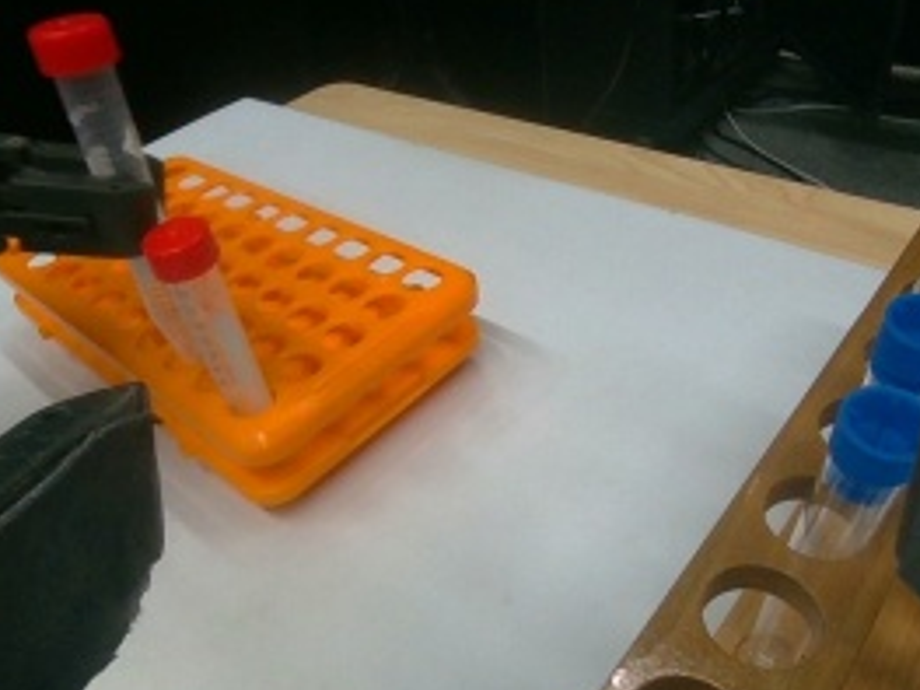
> If the image is split into two equal columns numbered 0 and 1 from the right, which holds the red screw cap @ (71, 43), column 1 or column 0?
a. column 1
b. column 0
a.
> For the red screw cap @ (71, 43) to come late in a sideways sweep across the picture, which side should the sweep start on, right or left?
a. right
b. left
a.
